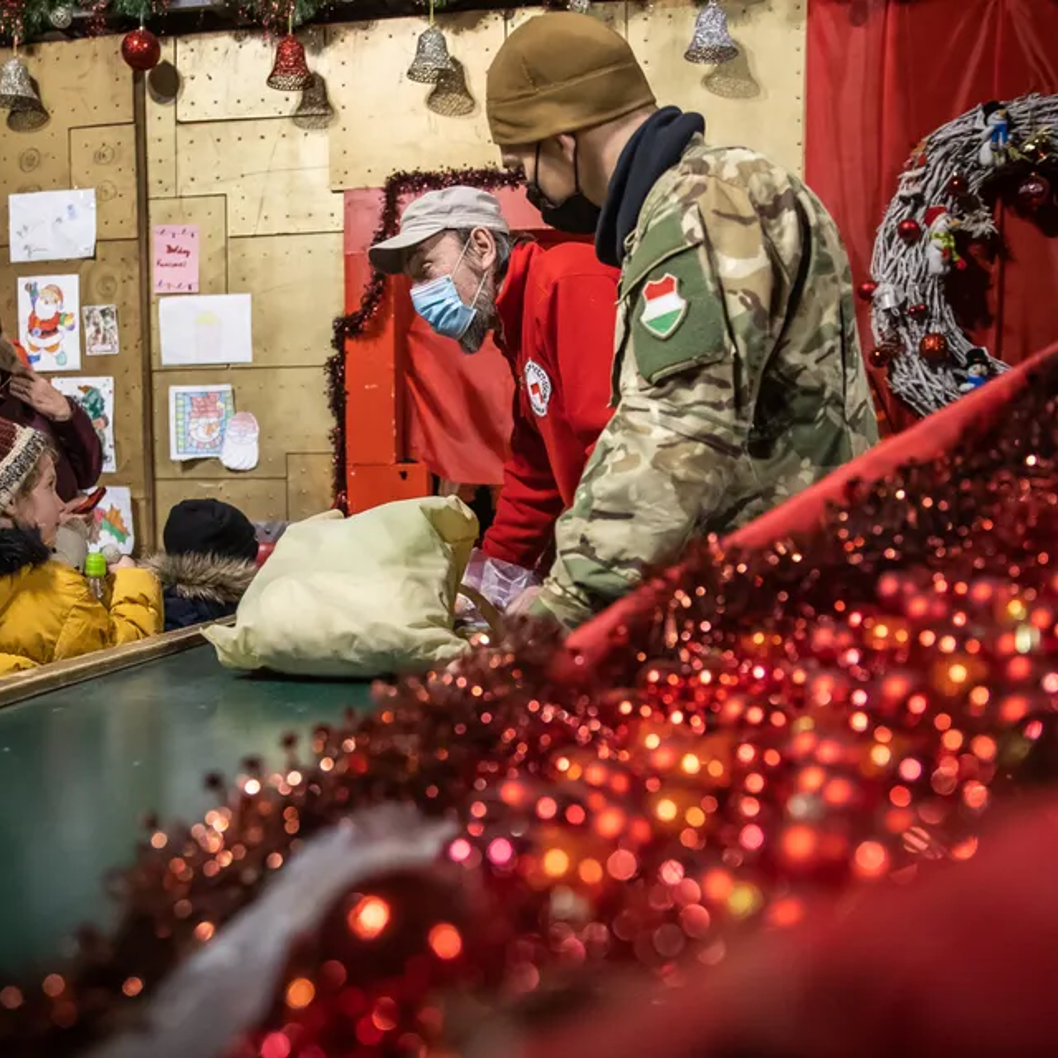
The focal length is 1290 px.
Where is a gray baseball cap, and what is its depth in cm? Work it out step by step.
Position in the image: (437, 220)
Edges: (366, 255), (495, 199)
Span in pixels = sqrt((495 - 366)**2 + (255 - 199)**2) = 141 px
Actual span ~ 25.3 cm
Depth = focal length * actual span / span in pixels = 1290 * 25.3 / 141 = 231.5 cm
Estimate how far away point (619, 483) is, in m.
1.350
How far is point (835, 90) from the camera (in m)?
3.064
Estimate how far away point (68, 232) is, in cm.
349.5
